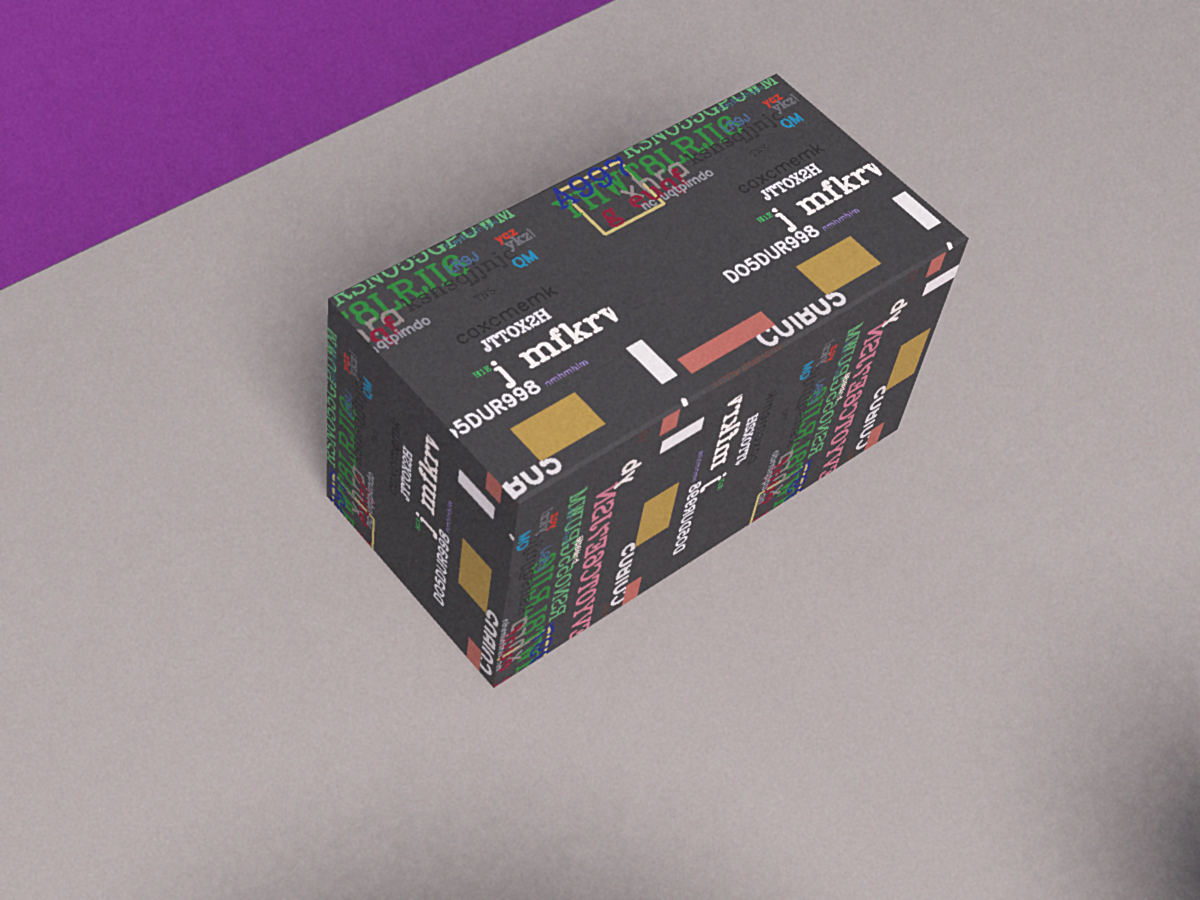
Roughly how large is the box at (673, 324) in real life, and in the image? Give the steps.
Real size: about 14.8 cm
Endpoints: (355, 528), (900, 180)
Apparent size = sqrt((900 - 355)^2 + (528 - 180)^2) = 647 px
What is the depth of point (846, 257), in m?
0.434
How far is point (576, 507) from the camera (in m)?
0.403
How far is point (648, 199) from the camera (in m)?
0.438
